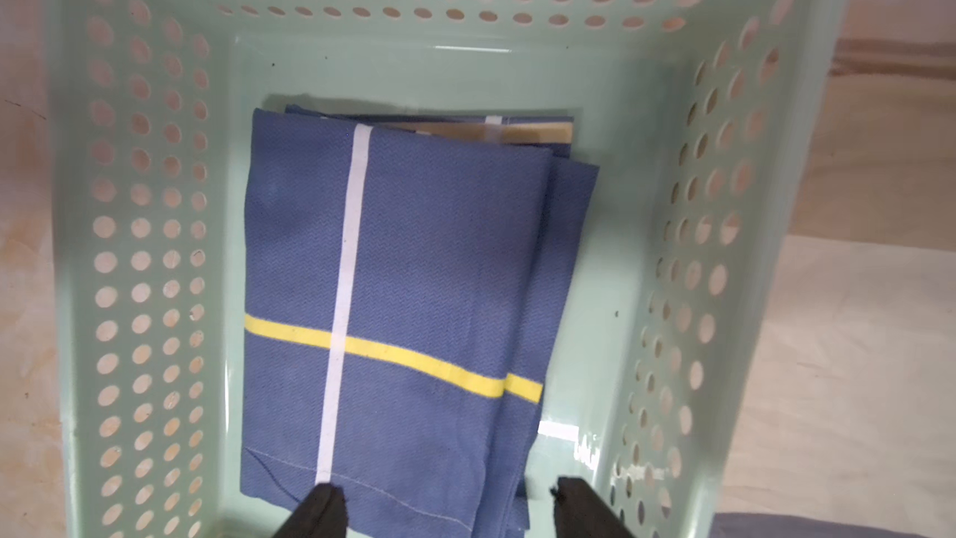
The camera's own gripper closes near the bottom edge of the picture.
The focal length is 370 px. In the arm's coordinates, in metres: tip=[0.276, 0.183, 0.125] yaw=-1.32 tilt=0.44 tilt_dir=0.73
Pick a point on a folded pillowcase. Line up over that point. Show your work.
Folded pillowcase: at (399, 327)
Where the gripper would land: (481, 398)
Gap right in the image ≈ -0.040 m
Gap up in the image ≈ 0.032 m
Image right, in the arm's axes = (cos(yaw), sin(yaw)) = (cos(-1.32), sin(-1.32)) = (0.248, -0.969)
Image up, in the arm's axes = (-sin(yaw), cos(yaw)) = (0.969, 0.248)
Move = gap right · image right + gap up · image up = -0.040 · (0.248, -0.969) + 0.032 · (0.969, 0.248) = (0.021, 0.047) m
Target = tip + move = (0.276, 0.183) + (0.021, 0.047) = (0.297, 0.230) m
Distance to move = √(0.021² + 0.047²) = 0.051 m
Already lined up (within 0.02 m)? 0.051 ≥ 0.02, so no
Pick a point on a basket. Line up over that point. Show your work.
Basket: at (139, 259)
Where the gripper would land: (481, 398)
Gap right in the image ≈ -0.159 m
Gap up in the image ≈ 0.062 m
Image right, in the arm's axes = (cos(yaw), sin(yaw)) = (cos(-1.32), sin(-1.32)) = (0.248, -0.969)
Image up, in the arm's axes = (-sin(yaw), cos(yaw)) = (0.969, 0.248)
Move = gap right · image right + gap up · image up = -0.159 · (0.248, -0.969) + 0.062 · (0.969, 0.248) = (0.021, 0.169) m
Target = tip + move = (0.276, 0.183) + (0.021, 0.169) = (0.297, 0.352) m
Distance to move = √(0.021² + 0.169²) = 0.170 m
Already lined up (within 0.02 m)? 0.170 ≥ 0.02, so no
